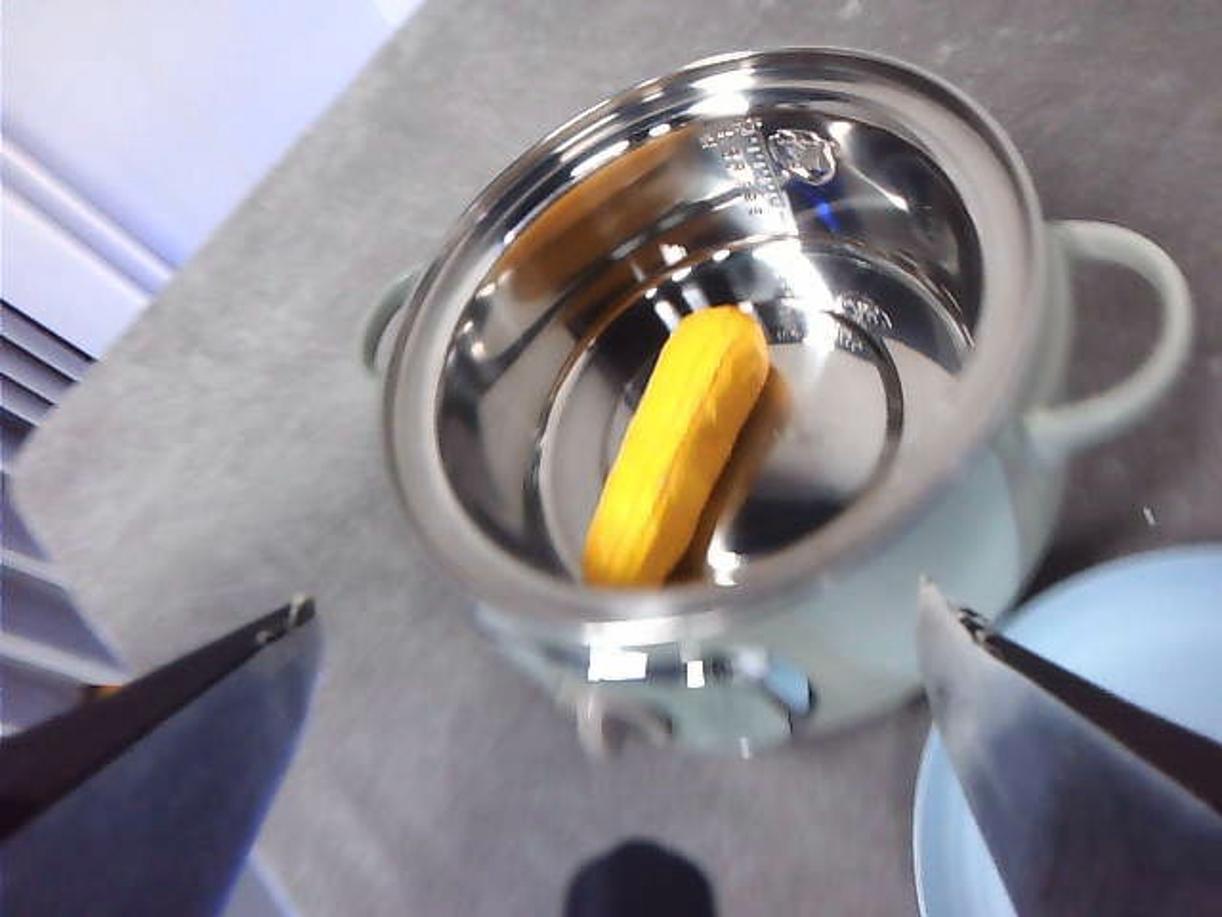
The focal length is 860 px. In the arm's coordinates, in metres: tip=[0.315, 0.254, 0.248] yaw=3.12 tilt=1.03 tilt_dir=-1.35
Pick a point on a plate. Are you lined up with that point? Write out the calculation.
Plate: at (1138, 612)
Spot straight below the gripper: (858, 874)
Error right in the image: about 0.111 m
Error up in the image: about 0.075 m
Image right, in the arm's axes = (cos(yaw), sin(yaw)) = (cos(3.12), sin(3.12)) = (-1.000, 0.022)
Image up, in the arm's axes = (-sin(yaw), cos(yaw)) = (-0.022, -1.000)
Move = error right * image right + error up * image up = 0.111 * (-1.000, 0.022) + 0.075 * (-0.022, -1.000) = (-0.113, -0.073) m
Goal = tip + move = (0.315, 0.254) + (-0.113, -0.073) = (0.202, 0.181) m
Distance to move = sqrt((-0.113)^2 + (-0.073)^2) = 0.135 m
Lined up (within 0.02 m)? 0.135 >= 0.02, so no
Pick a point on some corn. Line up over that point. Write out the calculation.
Corn: at (711, 371)
Spot straight below the gripper: (858, 874)
Error right in the image: about -0.018 m
Error up in the image: about 0.164 m
Image right, in the arm's axes = (cos(yaw), sin(yaw)) = (cos(3.12), sin(3.12)) = (-1.000, 0.022)
Image up, in the arm's axes = (-sin(yaw), cos(yaw)) = (-0.022, -1.000)
Move = error right * image right + error up * image up = -0.018 * (-1.000, 0.022) + 0.164 * (-0.022, -1.000) = (0.014, -0.164) m
Goal = tip + move = (0.315, 0.254) + (0.014, -0.164) = (0.329, 0.090) m
Distance to move = sqrt(0.014^2 + (-0.164)^2) = 0.165 m
Lined up before moving (within 0.02 m)? 0.165 >= 0.02, so no
